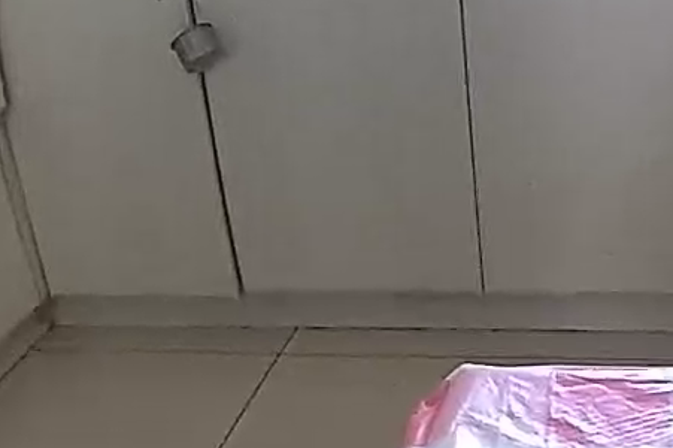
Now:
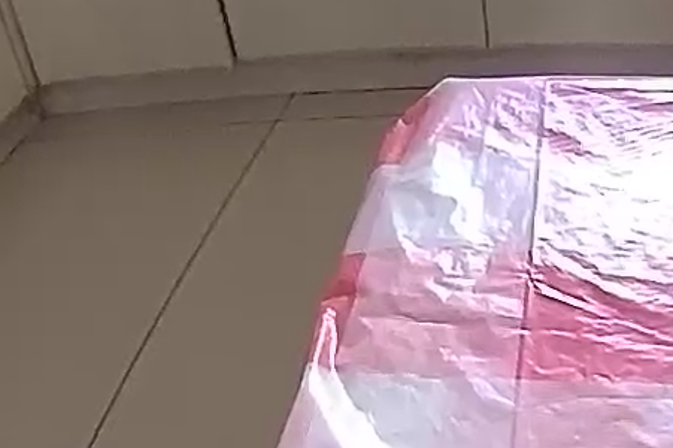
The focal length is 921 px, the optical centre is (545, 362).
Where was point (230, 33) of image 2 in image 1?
[238, 265]
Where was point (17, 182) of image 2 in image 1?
[26, 390]
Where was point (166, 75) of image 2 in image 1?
[174, 299]
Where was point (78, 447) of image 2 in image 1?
out of view
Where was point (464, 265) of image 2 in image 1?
out of view
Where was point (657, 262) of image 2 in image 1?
out of view
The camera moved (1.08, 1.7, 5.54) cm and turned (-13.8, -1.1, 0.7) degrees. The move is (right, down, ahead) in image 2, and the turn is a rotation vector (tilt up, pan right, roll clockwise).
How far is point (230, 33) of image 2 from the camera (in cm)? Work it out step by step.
Same point in image 1: (238, 265)
Lens distortion: too large to triangulate
Depth by eye: about 119.5 cm
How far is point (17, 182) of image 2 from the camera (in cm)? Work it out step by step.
Same point in image 1: (26, 390)
Lens distortion: too large to triangulate
Depth by eye: about 119.3 cm
